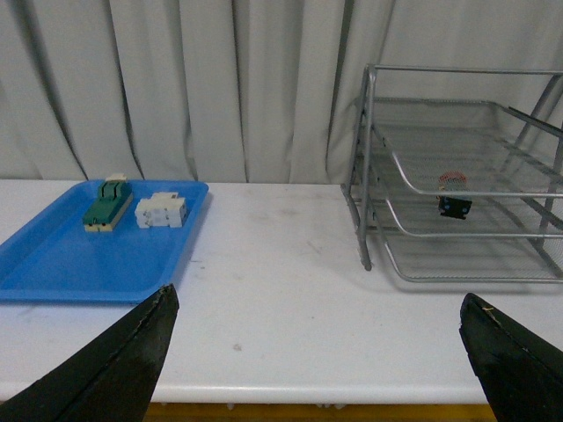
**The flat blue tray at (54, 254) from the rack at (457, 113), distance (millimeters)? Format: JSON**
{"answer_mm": 745}

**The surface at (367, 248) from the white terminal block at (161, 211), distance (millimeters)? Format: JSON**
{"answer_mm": 349}

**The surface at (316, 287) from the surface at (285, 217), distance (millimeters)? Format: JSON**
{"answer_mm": 193}

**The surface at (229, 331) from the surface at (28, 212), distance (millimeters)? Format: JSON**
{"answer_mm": 483}

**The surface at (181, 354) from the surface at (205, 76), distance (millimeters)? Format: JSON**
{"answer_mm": 473}

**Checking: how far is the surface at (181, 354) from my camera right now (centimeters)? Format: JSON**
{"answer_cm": 38.9}

